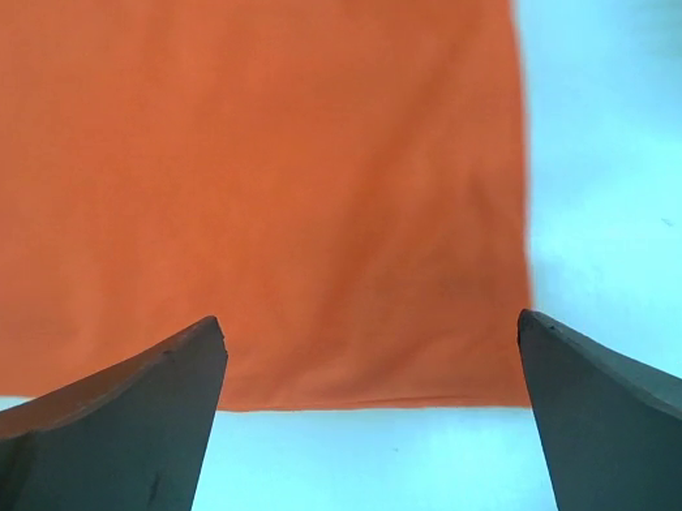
Compared with the jaws, the orange cloth at (262, 138) is off to the left.
The camera's distance to the orange cloth at (262, 138) comes out to 294 millimeters.
